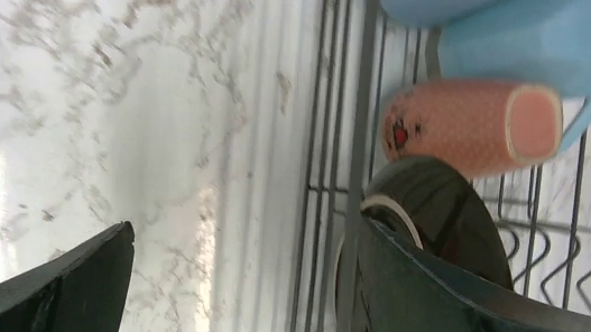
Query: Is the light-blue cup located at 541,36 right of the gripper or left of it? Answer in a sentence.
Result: To line up with the light-blue cup located at 541,36, the gripper must shift right.
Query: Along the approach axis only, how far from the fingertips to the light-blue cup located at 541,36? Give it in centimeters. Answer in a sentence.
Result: Along the gripper's pointing direction, the light-blue cup located at 541,36 lies ahead of the fingertips by 13.2 centimeters.
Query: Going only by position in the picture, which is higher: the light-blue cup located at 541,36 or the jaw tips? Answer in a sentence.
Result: In the picture, the light-blue cup located at 541,36 appears higher than the jaw tips.
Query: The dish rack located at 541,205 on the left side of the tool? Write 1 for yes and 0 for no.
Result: 0
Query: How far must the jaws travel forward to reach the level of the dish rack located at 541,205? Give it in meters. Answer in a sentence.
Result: Measured along the approach axis, the fingertips are short of the dish rack located at 541,205 by 0.148 meters.
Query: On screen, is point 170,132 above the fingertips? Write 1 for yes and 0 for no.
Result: 1.
